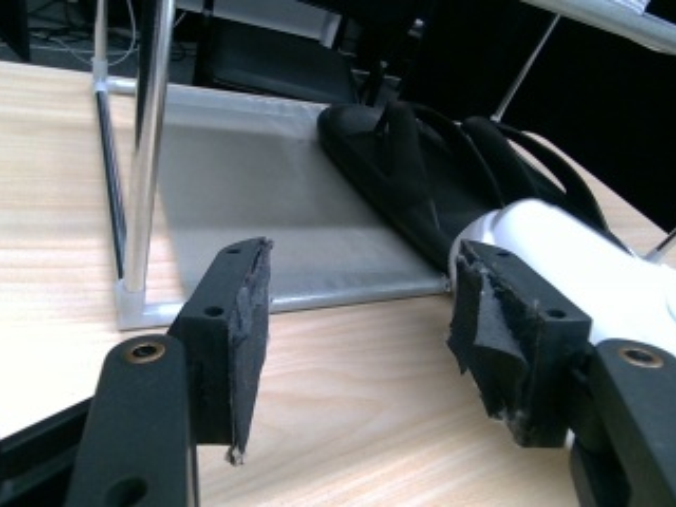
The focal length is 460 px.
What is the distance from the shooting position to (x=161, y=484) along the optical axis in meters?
0.046

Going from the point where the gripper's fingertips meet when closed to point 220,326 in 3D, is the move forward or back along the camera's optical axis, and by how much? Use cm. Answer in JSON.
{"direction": "back", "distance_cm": 3.8}

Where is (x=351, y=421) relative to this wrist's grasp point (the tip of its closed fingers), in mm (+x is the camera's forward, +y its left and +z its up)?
(118, -1, -82)

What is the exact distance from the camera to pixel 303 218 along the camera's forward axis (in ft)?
1.099

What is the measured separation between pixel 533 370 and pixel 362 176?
31.1cm

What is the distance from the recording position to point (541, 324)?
0.239 feet

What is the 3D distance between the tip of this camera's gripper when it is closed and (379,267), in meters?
0.209

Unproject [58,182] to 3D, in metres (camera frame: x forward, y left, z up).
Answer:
(0.285, 0.179, 0.045)

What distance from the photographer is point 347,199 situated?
1.232 feet

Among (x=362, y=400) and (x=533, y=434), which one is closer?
(x=533, y=434)

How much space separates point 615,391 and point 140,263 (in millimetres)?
187

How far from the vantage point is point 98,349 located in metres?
0.213

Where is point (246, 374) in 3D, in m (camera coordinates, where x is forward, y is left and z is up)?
(0.083, 0.017, -0.022)

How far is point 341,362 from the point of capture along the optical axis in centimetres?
25.6

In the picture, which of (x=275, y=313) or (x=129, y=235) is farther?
(x=275, y=313)

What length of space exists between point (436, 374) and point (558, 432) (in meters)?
0.198

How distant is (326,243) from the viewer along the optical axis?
32.1 cm

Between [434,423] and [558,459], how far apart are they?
0.074m

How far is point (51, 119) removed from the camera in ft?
1.091

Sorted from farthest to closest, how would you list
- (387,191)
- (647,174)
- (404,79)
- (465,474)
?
(404,79) → (647,174) → (387,191) → (465,474)

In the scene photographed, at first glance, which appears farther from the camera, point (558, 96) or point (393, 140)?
point (558, 96)

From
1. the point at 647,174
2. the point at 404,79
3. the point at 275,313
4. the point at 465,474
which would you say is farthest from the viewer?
the point at 404,79

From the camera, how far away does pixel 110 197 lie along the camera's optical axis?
28.3 centimetres

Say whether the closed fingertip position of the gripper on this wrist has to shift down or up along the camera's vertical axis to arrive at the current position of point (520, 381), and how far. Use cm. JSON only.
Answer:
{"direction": "down", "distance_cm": 1.9}

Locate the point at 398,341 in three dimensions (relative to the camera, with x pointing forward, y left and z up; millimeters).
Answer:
(282, -37, -54)

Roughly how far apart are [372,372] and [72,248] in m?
0.182

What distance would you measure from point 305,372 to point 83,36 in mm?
2076
